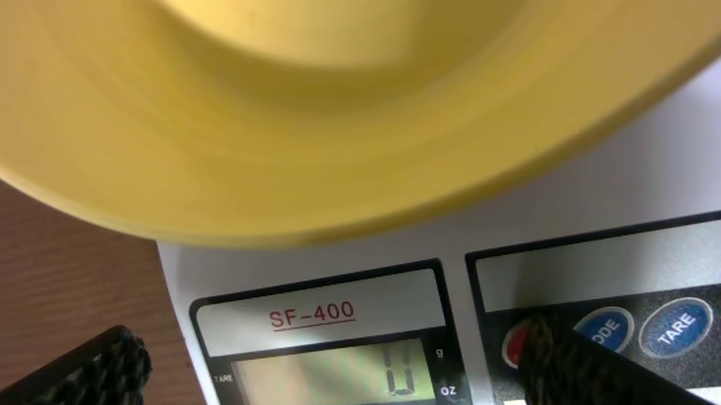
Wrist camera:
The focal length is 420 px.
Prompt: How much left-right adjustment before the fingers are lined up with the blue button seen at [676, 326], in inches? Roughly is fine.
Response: 3 inches to the right

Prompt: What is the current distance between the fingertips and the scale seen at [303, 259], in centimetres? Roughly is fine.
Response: 2 centimetres

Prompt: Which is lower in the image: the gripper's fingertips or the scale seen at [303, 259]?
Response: the gripper's fingertips

